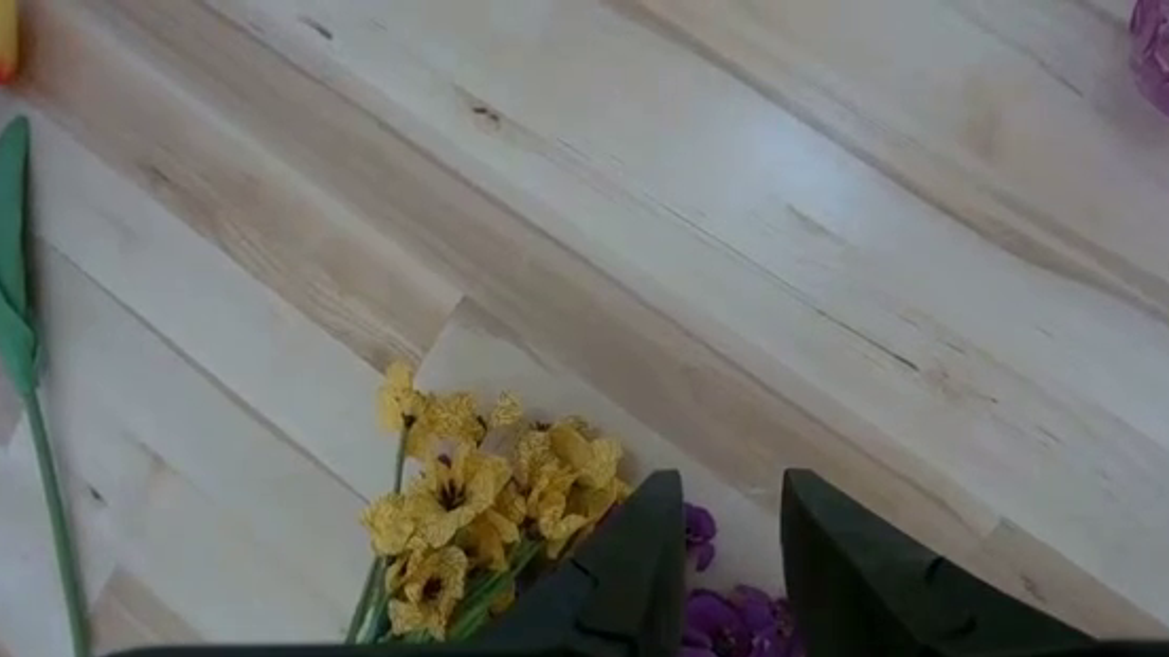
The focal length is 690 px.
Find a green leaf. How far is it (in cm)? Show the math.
Pixel: (7, 160)
Opposite edges: (5, 130), (5, 299)
Size in pixels = 299 − 130 = 169 px
Real size ≈ 7.2 cm
Depth = focal length × real size ÷ size in pixels = 690 × 7.2 ÷ 169 = 29.4 cm
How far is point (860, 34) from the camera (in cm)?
21.8
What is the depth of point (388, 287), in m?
0.257
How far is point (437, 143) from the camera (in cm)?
25.0
